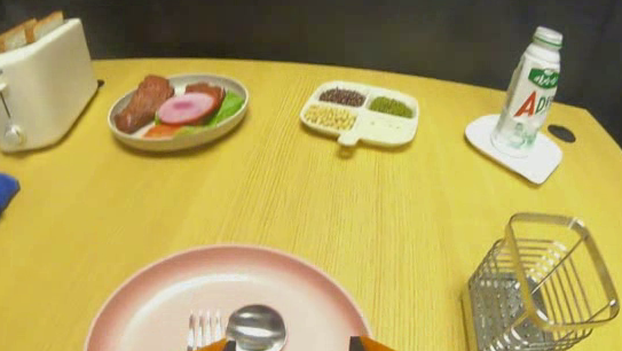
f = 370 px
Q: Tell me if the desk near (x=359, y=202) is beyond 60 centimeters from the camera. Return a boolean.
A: false
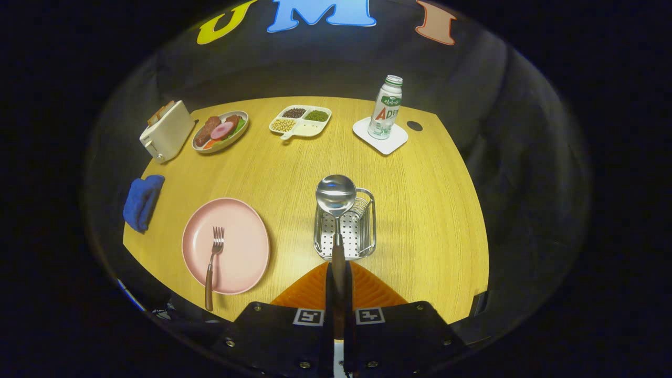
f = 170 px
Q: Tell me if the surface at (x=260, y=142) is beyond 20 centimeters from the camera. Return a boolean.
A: true
